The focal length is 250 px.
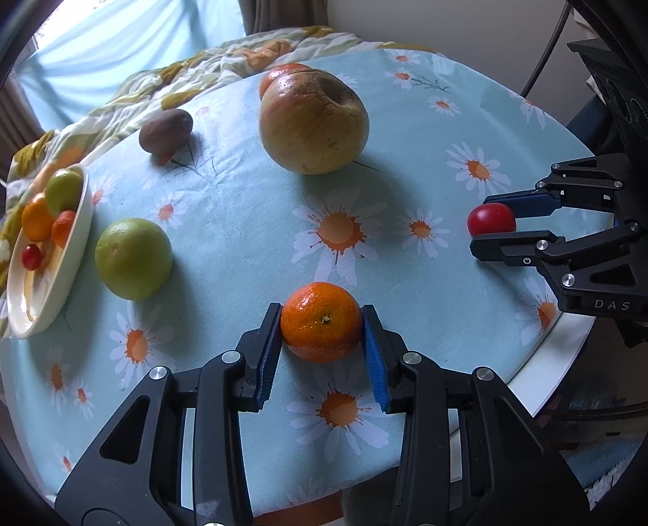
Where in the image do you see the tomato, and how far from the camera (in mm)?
(490, 219), 126 mm

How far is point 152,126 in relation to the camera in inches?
6.67

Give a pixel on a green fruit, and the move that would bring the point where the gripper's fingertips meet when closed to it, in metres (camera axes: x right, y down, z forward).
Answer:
(133,258), offset (-0.100, -0.029, -0.027)

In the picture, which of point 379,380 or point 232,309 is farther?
point 232,309

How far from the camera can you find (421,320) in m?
0.123

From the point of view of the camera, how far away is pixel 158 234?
0.123 m

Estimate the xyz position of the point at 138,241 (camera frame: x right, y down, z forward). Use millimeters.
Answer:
(-98, -3, 107)

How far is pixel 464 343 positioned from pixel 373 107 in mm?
213

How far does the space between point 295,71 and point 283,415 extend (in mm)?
189

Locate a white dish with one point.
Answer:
[60,279]

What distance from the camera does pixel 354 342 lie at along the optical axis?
102 mm

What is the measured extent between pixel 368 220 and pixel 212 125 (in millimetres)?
181

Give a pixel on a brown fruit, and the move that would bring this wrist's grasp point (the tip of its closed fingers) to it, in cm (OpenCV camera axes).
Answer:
(166, 130), offset (-13.9, -13.9, 4.2)

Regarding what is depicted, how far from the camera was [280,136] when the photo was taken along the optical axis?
0.409 ft

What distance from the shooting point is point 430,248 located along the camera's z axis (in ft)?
0.468

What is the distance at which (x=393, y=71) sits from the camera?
0.253 metres

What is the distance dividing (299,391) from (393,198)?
130 millimetres

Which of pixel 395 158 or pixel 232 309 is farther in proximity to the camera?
pixel 395 158

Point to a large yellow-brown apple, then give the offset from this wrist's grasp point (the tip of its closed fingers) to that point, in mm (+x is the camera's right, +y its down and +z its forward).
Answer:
[314, 121], offset (-4, -99, -14)

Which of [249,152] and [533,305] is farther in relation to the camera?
[249,152]

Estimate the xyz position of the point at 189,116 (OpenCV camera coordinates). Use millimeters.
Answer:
(-125, -123, 187)

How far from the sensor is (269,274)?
139 mm

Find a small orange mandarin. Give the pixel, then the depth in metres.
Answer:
[321,321], 0.095 metres
